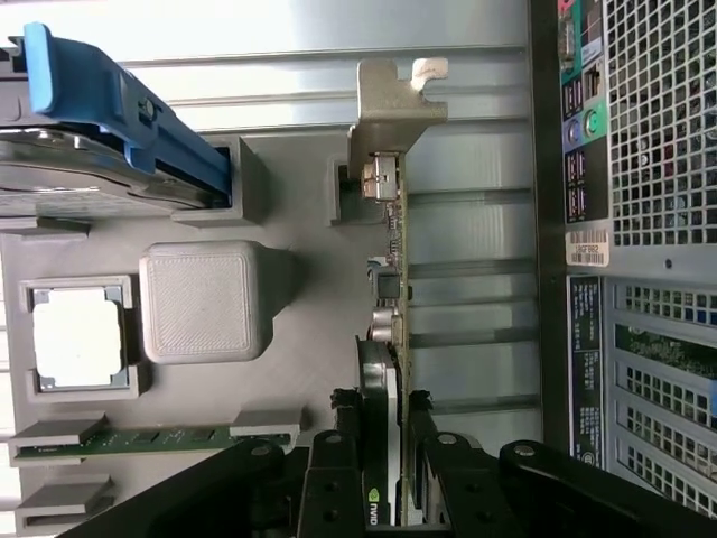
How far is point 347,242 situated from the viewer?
0.806ft

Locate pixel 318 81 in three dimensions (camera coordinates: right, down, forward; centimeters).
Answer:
(-2.2, -10.8, 24.5)

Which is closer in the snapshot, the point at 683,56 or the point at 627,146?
the point at 683,56

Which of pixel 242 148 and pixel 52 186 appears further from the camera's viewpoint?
pixel 242 148

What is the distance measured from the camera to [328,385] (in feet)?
0.82

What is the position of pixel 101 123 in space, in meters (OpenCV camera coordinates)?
(-0.054, -0.032, 0.093)

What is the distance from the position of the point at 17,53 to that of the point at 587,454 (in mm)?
287

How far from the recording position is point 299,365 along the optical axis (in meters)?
0.25

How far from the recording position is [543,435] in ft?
0.79

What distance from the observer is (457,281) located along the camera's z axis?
252 mm

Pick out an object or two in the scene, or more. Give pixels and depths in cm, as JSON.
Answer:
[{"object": "desk", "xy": [469, 235], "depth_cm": 25.0}, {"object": "gpu", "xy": [387, 325], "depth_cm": 15.2}, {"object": "case", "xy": [660, 135], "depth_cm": 16.4}, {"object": "bracket", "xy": [393, 102], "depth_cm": 11.2}, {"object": "RAM", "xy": [122, 439], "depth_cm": 22.8}, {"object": "tray", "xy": [301, 336], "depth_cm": 24.7}]

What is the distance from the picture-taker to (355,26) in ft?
0.80

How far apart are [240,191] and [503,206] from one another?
145 millimetres

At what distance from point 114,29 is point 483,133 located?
0.698 feet

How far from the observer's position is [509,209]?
249mm

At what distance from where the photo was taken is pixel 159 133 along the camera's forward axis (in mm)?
126

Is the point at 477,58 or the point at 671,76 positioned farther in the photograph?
the point at 477,58

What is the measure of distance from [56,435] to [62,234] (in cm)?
10.2
